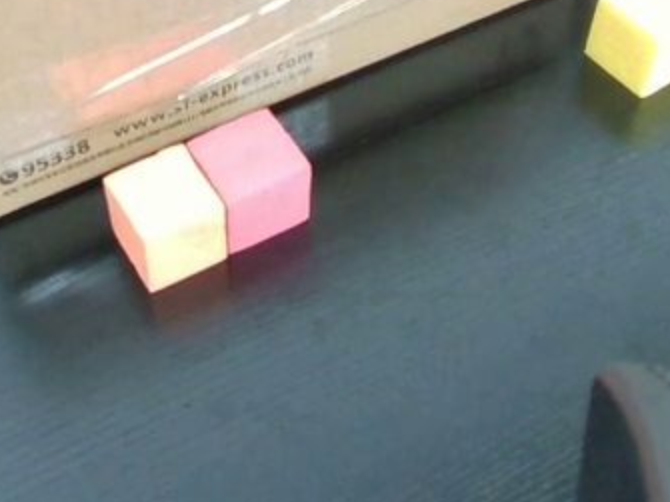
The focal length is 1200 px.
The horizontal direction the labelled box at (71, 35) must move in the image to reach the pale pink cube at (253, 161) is right.
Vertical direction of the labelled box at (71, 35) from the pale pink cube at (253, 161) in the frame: up
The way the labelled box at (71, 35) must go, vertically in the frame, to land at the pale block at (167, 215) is down.
